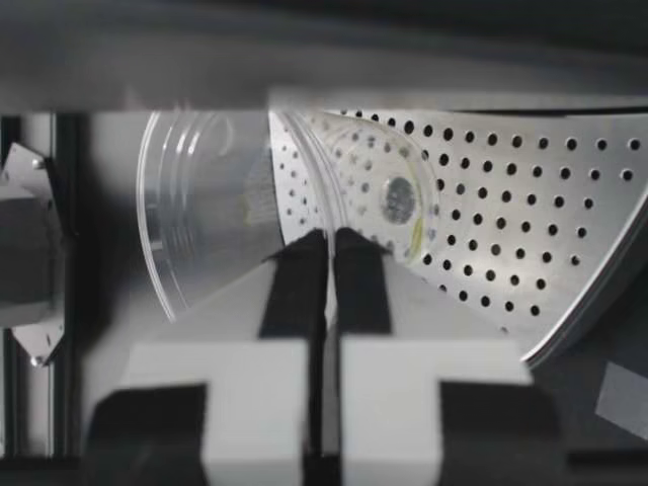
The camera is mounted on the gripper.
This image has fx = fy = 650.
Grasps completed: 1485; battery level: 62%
Which has more distance from the camera: the spot at pixel (156, 419) or the point at (506, 224)? point at (506, 224)
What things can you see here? Gripper fingers, clear plastic container, perforated metal piece, metal bracket
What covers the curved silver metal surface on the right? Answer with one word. Holes
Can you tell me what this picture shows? A gripper with black and white fingers is closed around the rim of a clear plastic container, beside a curved metal piece full of holes.
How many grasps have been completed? 1485 grasps have been completed.
